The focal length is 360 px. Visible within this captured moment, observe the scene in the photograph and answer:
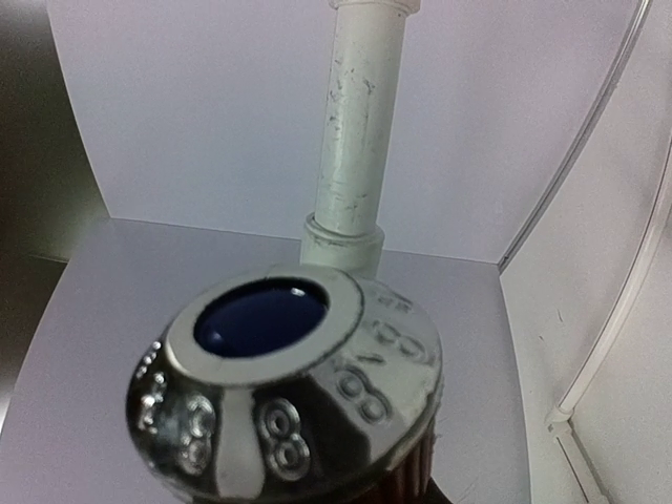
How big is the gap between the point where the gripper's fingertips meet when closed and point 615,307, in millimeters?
465

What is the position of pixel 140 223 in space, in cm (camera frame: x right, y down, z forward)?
(-44.9, -7.1, 78.4)

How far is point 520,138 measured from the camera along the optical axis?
0.54 meters

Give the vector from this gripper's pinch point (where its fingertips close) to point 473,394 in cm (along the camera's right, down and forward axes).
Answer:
(26.2, 20.7, 49.9)

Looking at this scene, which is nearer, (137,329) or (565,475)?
(565,475)

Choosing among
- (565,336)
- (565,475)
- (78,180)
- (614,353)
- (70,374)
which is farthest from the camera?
(78,180)

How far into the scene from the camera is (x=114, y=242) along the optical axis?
742mm

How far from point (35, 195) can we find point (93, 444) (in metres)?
0.73

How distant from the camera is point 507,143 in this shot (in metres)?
0.55

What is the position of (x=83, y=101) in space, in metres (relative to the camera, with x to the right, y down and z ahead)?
(-0.474, -0.294, 0.548)

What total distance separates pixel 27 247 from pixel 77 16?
1000 mm

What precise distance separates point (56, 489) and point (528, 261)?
3.158 ft

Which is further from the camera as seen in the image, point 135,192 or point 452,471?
point 135,192

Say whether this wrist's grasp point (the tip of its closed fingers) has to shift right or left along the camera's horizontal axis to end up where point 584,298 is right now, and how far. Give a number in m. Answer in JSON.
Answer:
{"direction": "right", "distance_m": 0.381}

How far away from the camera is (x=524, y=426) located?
1.798 feet

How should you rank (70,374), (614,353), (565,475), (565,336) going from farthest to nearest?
(70,374)
(565,336)
(565,475)
(614,353)

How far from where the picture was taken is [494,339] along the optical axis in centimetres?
66.7

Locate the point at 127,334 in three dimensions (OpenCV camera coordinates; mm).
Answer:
(-382, 155, 605)

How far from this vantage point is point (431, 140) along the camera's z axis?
1.866ft

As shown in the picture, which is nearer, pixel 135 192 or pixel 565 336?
pixel 565 336

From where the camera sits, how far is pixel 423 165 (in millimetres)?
610

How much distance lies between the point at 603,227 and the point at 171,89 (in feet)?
2.33

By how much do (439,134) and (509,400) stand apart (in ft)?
1.64

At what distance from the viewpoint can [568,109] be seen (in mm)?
472

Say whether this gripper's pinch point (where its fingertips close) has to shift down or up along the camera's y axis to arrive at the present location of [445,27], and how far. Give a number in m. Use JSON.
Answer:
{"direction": "up", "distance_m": 0.363}

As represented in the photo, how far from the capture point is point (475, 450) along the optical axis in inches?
20.67

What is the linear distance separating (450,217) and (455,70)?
313 millimetres
